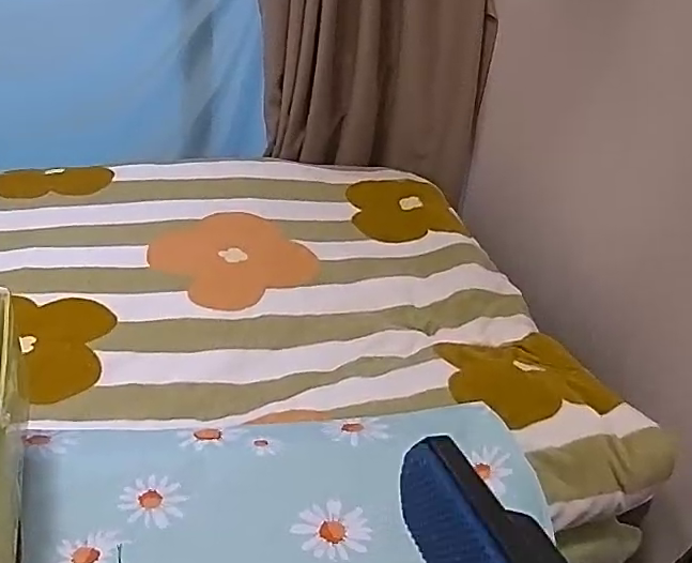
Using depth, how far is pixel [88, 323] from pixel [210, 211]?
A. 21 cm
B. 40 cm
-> B. 40 cm
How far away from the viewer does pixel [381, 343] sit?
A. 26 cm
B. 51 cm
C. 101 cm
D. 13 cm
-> C. 101 cm
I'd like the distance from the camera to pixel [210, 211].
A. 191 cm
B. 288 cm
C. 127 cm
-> C. 127 cm
